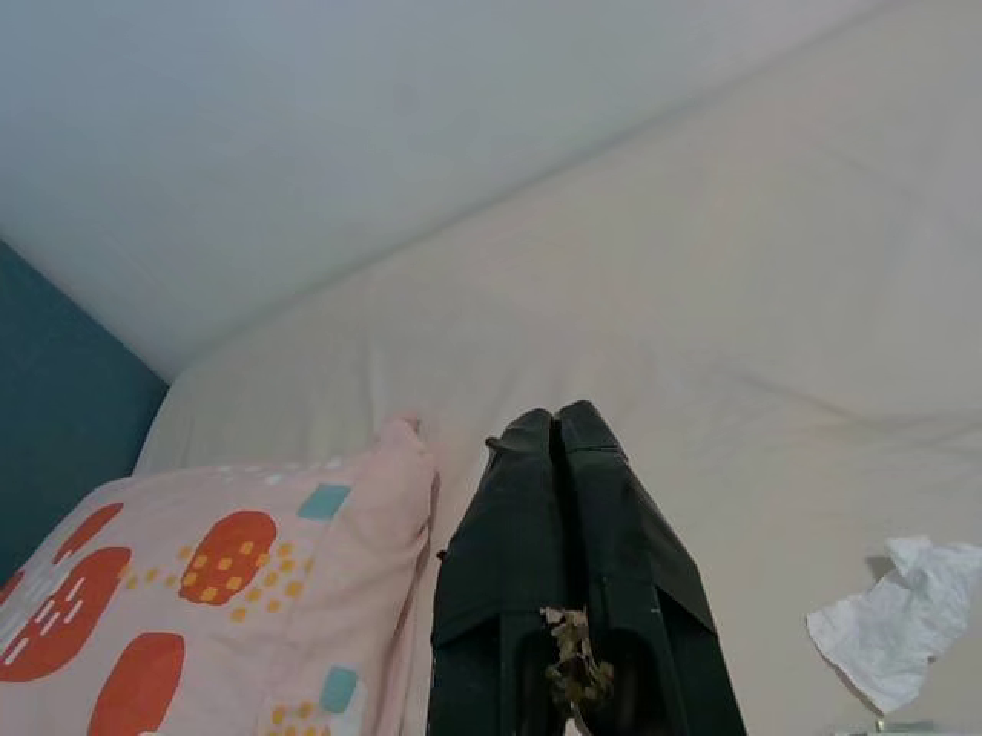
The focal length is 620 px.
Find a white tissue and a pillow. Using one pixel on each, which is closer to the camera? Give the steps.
White tissue: pixel (881, 635), depth ≈ 31.9 cm
Pillow: pixel (230, 598), depth ≈ 38.2 cm
Depths: 31.9 < 38.2
Closer to the camera: white tissue
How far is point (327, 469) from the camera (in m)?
0.473
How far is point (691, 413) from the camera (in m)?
0.476
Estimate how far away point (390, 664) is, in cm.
42.5
